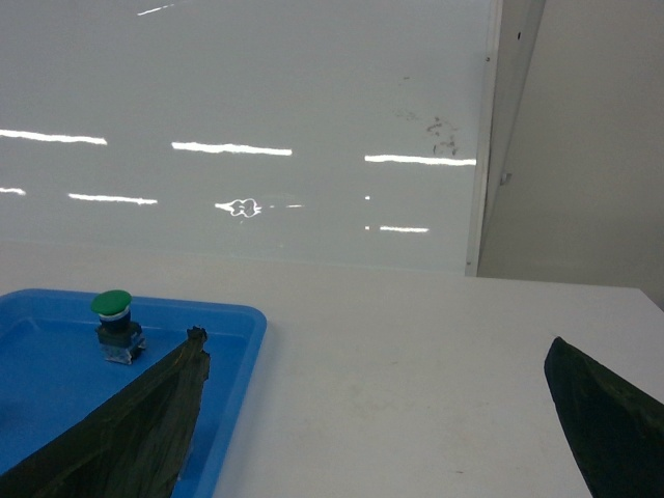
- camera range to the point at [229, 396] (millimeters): 380
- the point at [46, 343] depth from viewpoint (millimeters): 465
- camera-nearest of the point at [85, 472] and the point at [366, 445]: point at [85, 472]
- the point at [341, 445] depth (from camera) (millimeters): 380
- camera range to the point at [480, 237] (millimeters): 655
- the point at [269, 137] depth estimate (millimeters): 645
